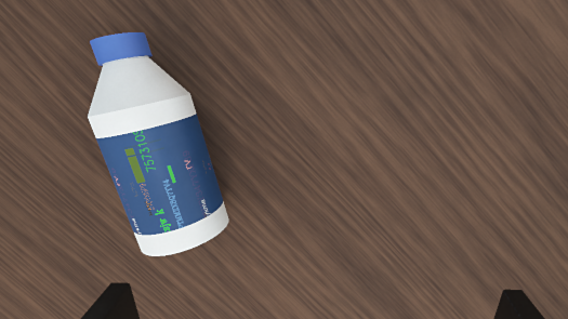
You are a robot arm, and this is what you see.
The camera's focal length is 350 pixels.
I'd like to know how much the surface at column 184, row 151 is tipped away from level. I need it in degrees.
64
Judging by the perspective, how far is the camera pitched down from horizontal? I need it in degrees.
67
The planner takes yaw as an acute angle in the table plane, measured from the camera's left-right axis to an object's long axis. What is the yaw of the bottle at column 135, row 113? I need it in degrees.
76
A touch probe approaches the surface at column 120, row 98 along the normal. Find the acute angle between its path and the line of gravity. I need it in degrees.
36
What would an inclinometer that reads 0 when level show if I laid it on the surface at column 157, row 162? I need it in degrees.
32
